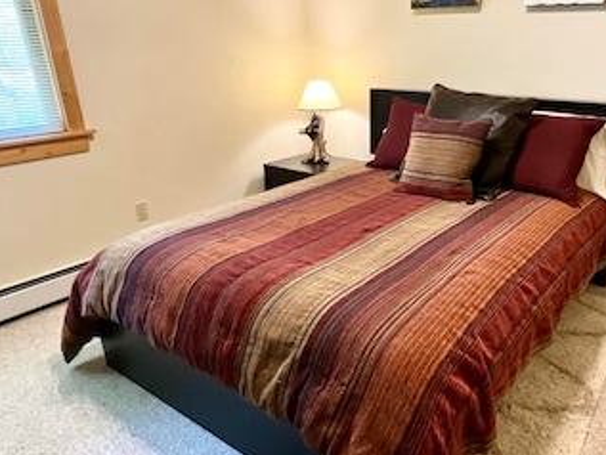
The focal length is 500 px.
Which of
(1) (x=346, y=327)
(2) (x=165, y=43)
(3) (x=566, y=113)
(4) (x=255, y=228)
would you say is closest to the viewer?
(1) (x=346, y=327)

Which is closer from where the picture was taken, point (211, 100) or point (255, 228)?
point (255, 228)

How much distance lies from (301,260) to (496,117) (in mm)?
1334

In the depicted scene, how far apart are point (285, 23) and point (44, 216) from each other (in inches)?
77.1

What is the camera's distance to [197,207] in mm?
3408

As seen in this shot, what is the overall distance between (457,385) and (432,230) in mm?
786

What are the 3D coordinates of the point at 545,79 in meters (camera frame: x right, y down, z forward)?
(1.33, -0.81, 2.58)

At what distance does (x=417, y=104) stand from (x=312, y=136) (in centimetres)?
76

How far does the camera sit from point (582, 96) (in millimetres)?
2473

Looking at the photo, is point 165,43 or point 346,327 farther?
point 165,43

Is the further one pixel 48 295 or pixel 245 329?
pixel 48 295

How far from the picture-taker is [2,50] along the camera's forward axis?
2.54 m

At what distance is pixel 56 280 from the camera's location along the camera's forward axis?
2784 millimetres

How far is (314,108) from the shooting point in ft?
10.7

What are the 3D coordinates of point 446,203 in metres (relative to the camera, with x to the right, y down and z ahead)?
(0.65, -0.10, 2.16)

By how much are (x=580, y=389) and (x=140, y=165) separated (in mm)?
2539

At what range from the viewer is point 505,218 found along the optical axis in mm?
1903

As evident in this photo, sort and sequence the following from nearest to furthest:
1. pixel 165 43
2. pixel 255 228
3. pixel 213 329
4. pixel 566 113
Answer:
1. pixel 213 329
2. pixel 255 228
3. pixel 566 113
4. pixel 165 43

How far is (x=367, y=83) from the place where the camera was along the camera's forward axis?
3.40m

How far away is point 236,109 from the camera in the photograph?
3439mm

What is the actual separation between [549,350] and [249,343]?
4.45 feet

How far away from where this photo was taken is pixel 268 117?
12.0ft

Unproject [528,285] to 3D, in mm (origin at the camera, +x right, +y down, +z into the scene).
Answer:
(723, 186, 1496)
